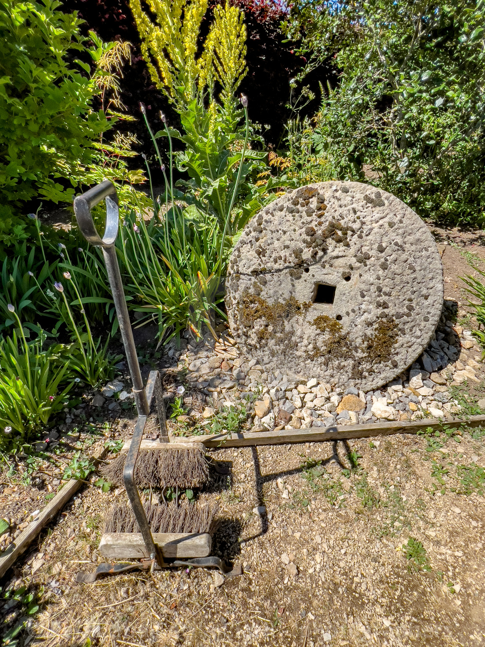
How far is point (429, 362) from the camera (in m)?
2.61
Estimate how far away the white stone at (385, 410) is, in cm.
238.9
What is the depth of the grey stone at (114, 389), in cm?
254.9
